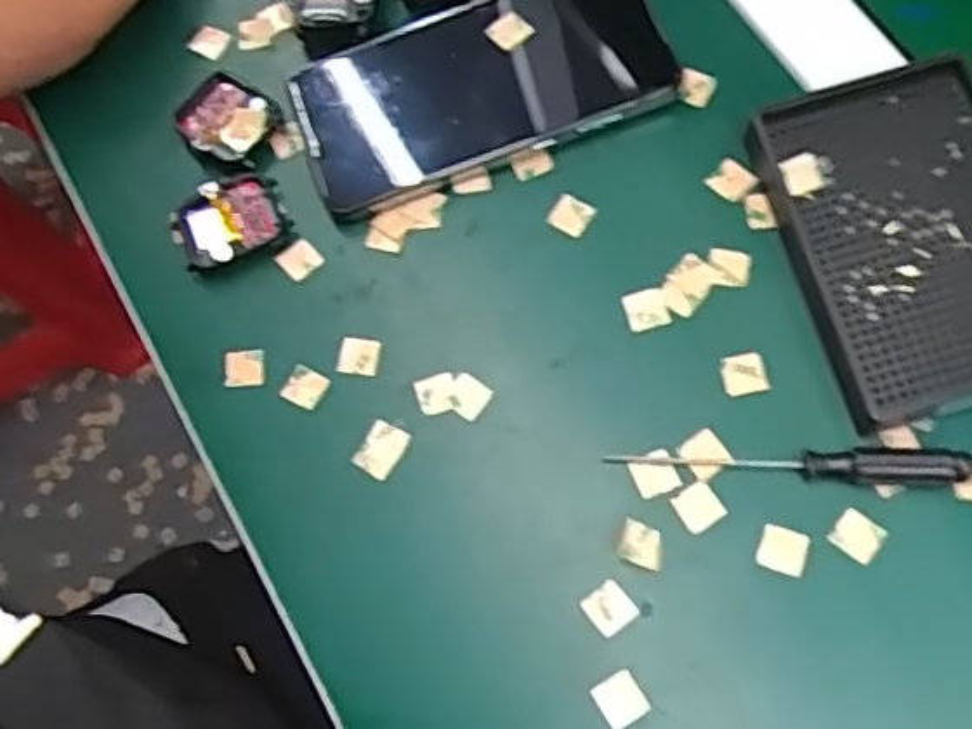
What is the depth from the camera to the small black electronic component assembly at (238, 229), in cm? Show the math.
Edge pixels: (172, 239), (280, 200)
True size across the line of sight ~ 5.0 cm
Size in pixels = sqrt((280 - 172)**2 + (239 - 200)**2) = 115 px
Focal length ~ 1030 px
Depth = focal length * true size / size in pixels = 1030 * 5.0 / 115 = 44.8 cm
